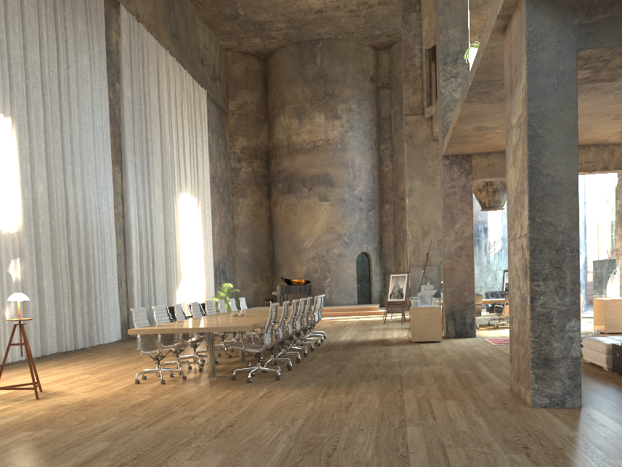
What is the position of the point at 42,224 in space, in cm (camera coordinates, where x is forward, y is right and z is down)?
(1247, -525, -18)

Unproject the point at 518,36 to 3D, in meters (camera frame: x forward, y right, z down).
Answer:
(6.51, 1.99, -1.86)

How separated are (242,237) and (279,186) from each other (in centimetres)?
277

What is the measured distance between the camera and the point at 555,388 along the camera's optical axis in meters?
5.91

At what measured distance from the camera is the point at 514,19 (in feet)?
21.9

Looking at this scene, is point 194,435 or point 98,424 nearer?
point 194,435

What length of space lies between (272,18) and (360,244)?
31.5ft

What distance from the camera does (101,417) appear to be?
6.13 metres

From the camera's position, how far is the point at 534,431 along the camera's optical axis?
16.3ft

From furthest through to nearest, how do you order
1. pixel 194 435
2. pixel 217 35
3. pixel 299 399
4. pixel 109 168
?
pixel 217 35 → pixel 109 168 → pixel 299 399 → pixel 194 435

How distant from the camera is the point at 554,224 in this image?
6.03 metres

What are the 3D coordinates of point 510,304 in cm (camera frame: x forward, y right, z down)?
(699, 218, 78)

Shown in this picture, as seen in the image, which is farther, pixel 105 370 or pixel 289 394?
pixel 105 370

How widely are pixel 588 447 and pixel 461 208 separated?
31.4ft

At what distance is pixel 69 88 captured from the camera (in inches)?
554

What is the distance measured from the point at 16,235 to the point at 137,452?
799 centimetres

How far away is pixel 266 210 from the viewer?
96.7 ft

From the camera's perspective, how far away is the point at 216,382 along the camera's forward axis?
27.1 feet

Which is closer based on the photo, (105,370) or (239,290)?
(105,370)

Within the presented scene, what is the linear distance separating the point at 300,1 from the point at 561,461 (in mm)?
22834

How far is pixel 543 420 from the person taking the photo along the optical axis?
5.38 metres

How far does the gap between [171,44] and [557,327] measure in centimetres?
1850

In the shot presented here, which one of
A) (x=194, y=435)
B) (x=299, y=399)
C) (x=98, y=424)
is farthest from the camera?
(x=299, y=399)
